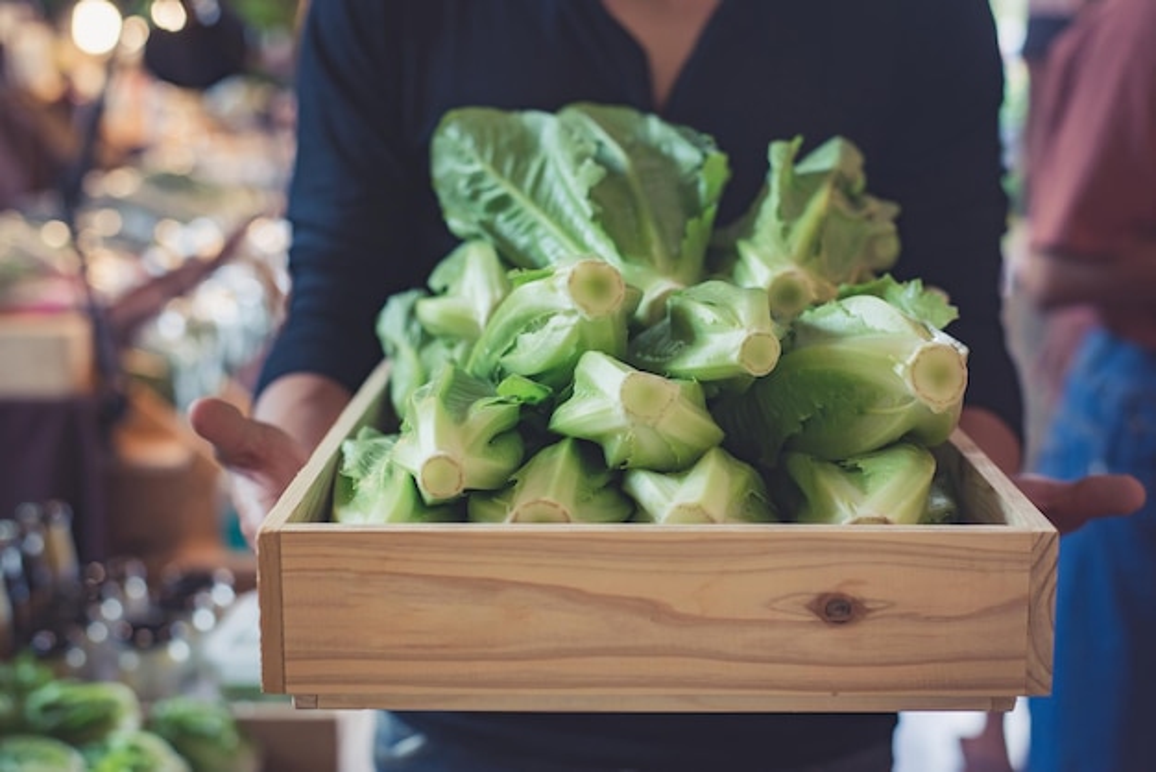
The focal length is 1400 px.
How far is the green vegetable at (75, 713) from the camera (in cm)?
199.9
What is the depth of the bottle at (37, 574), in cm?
245.3
